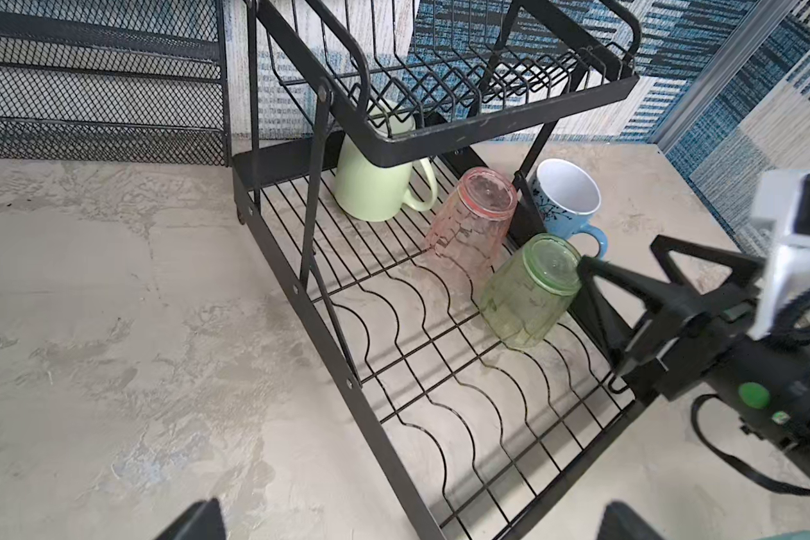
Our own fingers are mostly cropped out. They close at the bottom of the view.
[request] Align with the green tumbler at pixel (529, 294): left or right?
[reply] Right.
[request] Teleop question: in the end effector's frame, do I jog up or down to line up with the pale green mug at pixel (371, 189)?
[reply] Down.
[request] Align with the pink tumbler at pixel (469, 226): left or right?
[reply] Right.
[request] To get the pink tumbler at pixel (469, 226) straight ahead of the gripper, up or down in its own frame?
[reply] Down.
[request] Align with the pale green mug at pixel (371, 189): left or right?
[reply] Left.
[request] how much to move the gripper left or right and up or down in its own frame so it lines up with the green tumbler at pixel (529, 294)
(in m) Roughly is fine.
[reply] Right: 0.11 metres, down: 0.11 metres.
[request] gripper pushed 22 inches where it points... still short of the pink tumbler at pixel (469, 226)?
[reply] No.
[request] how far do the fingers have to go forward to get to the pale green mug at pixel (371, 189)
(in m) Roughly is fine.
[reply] 0.39 metres.
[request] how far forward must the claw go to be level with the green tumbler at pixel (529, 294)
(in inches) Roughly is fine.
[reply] 12 inches.
